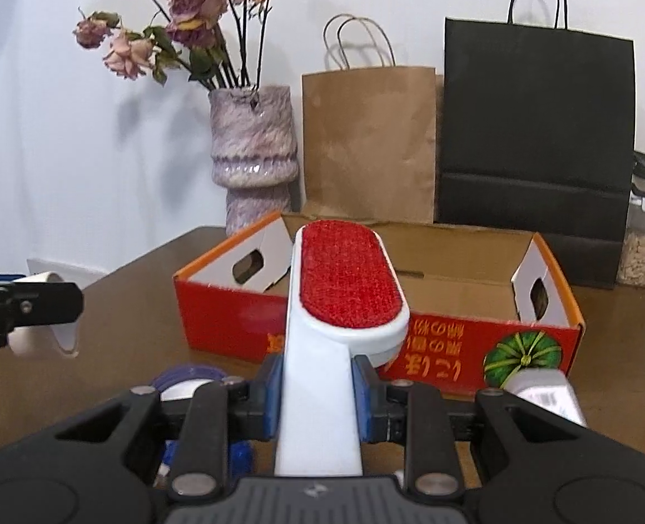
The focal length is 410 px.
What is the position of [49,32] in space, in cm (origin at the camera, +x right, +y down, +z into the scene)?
(-68.0, -57.8, 74.7)

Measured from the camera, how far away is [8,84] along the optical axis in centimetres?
85.5

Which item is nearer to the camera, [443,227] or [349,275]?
[349,275]

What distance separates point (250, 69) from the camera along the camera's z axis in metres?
0.632

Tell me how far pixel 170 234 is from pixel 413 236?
541mm

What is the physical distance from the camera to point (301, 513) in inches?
1.97

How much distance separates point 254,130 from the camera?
0.546 metres

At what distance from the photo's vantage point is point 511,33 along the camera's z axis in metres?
0.405

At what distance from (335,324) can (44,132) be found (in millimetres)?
1079

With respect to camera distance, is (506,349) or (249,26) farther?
(249,26)

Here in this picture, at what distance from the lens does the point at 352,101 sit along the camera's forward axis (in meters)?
0.549

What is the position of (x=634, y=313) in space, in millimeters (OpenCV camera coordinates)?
(368, 59, 383)

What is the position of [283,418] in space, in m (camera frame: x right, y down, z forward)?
(-0.011, 0.043, 0.108)

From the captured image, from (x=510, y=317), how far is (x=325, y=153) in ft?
1.141

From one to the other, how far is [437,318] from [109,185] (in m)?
0.824

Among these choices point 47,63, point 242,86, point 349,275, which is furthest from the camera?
point 47,63

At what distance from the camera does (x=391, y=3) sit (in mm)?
523

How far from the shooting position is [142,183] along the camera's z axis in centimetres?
80.0

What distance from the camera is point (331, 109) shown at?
1.874ft

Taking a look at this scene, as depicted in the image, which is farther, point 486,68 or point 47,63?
point 47,63

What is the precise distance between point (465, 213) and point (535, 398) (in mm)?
336

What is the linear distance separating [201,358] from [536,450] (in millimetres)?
327

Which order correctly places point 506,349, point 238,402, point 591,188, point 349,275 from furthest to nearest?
1. point 591,188
2. point 506,349
3. point 349,275
4. point 238,402
